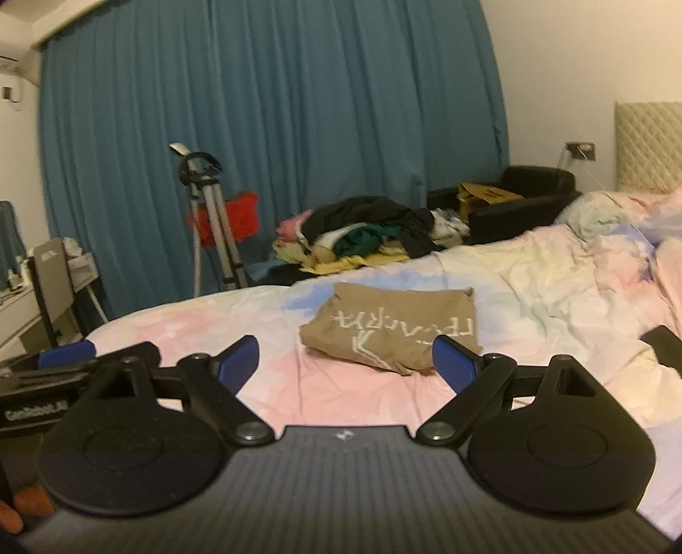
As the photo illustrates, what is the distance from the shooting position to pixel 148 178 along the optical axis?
61.81 inches

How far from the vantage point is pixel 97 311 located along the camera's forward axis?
5.350ft

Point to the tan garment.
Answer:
(392, 336)

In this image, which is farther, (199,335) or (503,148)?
(503,148)

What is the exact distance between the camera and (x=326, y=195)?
1739 millimetres

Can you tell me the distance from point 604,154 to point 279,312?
1525mm

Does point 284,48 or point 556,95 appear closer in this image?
point 556,95

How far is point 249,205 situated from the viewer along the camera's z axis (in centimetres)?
133.4

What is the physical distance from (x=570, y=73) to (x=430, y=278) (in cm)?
145.7

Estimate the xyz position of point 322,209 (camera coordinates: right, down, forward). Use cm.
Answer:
(-10.8, -26.6, 141.1)

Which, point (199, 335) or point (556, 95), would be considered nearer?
point (199, 335)

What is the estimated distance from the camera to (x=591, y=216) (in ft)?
2.29

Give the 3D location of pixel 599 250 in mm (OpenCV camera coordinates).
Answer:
(578, -39, 552)

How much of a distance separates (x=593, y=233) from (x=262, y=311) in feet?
2.79

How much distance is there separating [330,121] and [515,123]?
117.8 centimetres

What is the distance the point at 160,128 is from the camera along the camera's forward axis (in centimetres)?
150.2

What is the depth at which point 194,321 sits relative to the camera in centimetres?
63.5

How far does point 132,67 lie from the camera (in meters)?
1.34
